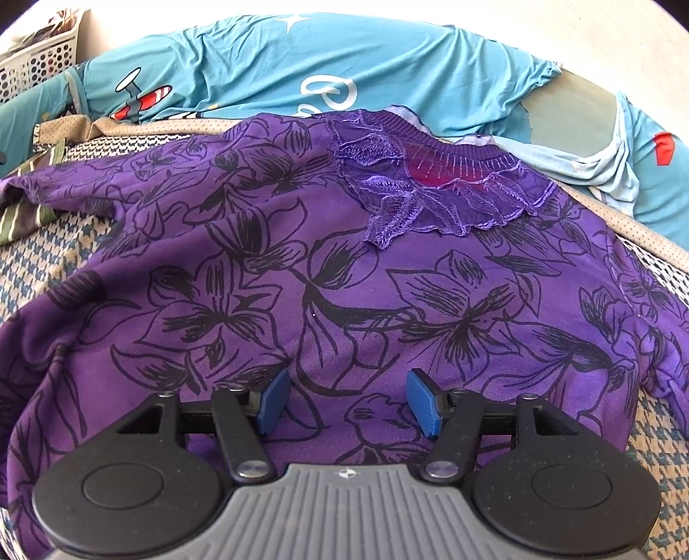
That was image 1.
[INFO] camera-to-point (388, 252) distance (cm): 22.2
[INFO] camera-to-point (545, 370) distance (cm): 15.0
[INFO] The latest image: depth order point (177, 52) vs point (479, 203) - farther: point (177, 52)
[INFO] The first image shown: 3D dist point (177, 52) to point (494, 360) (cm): 57.4
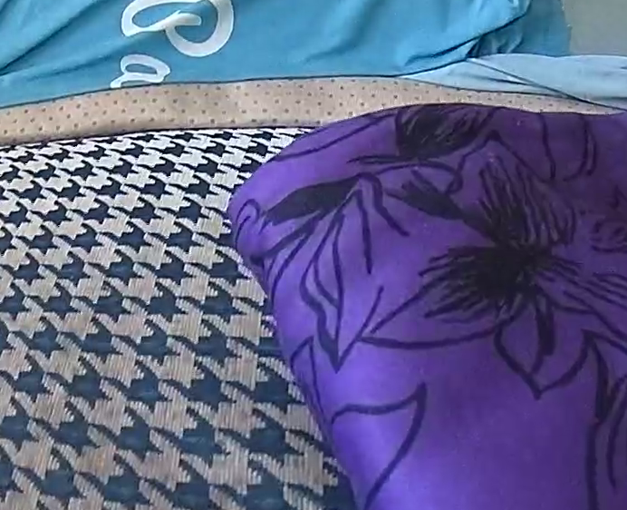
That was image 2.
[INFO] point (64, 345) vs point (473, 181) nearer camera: point (473, 181)
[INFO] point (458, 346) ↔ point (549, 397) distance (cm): 2.6
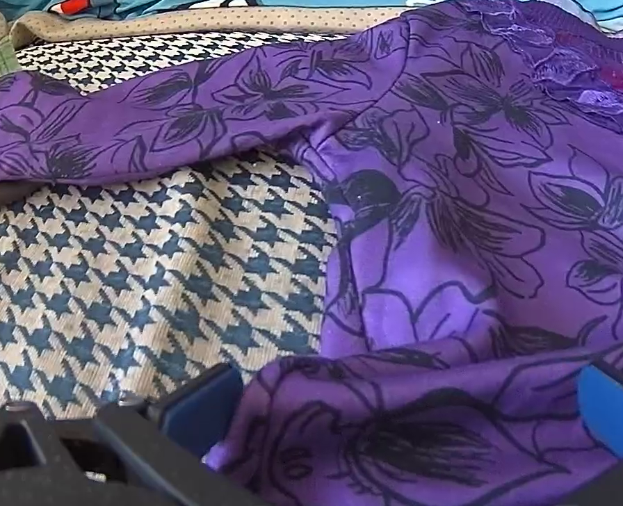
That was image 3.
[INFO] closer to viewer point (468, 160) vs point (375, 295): point (375, 295)
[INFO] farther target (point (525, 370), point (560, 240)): point (560, 240)
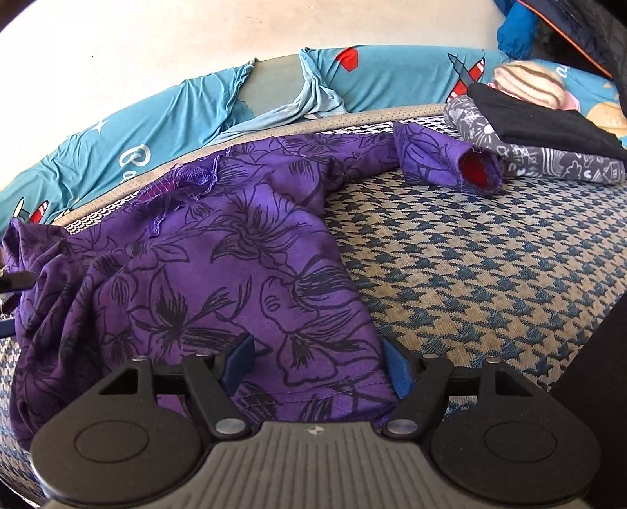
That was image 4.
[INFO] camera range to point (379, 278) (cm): 20.9
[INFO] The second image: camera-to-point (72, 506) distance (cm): 20.1
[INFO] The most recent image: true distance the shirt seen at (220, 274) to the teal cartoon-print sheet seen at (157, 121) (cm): 47.8
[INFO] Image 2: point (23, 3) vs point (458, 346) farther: point (23, 3)
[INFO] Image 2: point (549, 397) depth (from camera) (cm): 15.4
